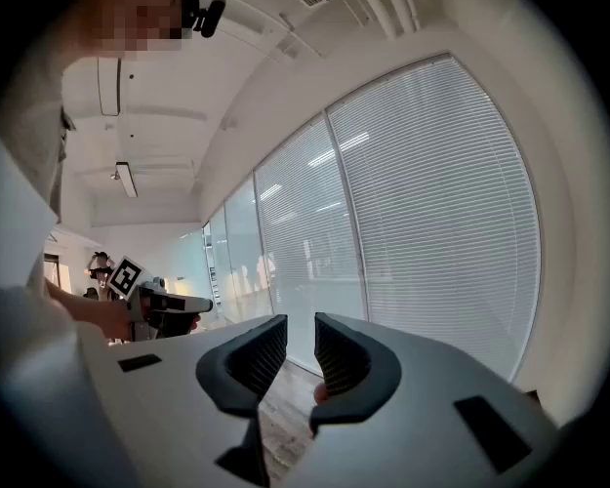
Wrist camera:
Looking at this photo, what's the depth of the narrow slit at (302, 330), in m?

1.406

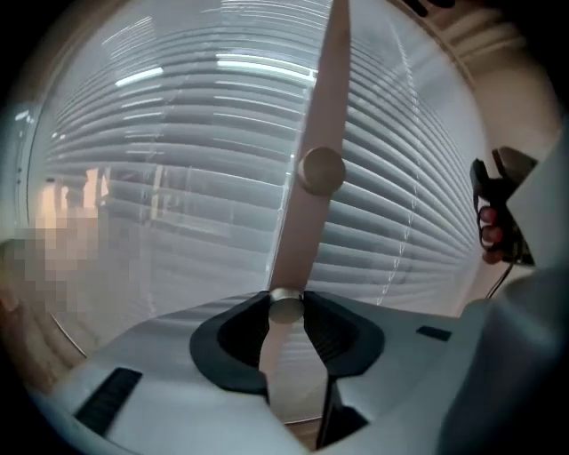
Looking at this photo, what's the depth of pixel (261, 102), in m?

0.103

